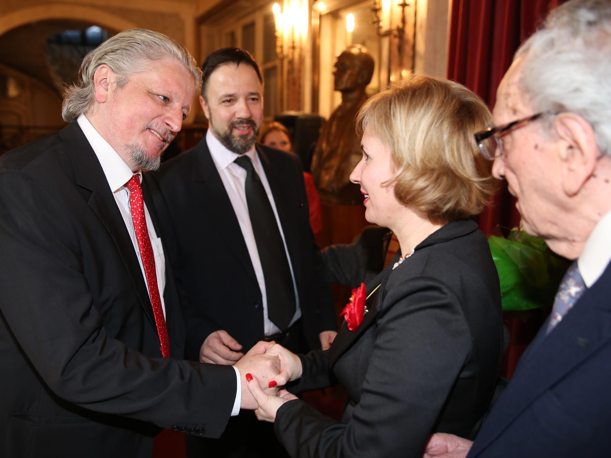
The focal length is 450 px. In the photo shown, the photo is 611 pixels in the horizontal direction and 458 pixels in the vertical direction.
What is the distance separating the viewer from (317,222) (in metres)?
3.60

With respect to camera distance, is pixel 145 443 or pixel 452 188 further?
pixel 145 443

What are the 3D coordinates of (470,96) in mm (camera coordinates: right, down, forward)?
(404, -327, 1129)

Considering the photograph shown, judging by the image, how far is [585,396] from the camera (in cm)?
77

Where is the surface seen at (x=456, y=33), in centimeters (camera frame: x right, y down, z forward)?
(99, -128, 300)

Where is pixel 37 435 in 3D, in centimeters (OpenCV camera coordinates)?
(-71, 55, 119)

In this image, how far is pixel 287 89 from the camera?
261 inches

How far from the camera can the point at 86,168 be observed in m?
1.31

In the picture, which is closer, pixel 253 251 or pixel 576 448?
pixel 576 448

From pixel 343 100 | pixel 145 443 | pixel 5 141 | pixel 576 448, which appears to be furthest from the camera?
pixel 5 141

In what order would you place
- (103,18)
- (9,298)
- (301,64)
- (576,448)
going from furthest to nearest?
(103,18) > (301,64) > (9,298) > (576,448)

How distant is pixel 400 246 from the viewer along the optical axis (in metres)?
1.26

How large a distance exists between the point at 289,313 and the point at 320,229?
1.86 meters

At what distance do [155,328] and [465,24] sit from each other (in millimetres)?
2691

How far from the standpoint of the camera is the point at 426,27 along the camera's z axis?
3.68m

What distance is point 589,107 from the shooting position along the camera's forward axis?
79 centimetres

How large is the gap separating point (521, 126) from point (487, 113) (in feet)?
0.87

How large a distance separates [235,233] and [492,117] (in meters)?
1.21

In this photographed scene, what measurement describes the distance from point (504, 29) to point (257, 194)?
1729 mm

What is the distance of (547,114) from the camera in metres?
0.84

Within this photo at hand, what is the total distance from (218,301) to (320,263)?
23.6 inches

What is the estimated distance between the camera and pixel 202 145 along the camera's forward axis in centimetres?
220

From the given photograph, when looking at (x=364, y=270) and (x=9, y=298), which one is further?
(x=364, y=270)
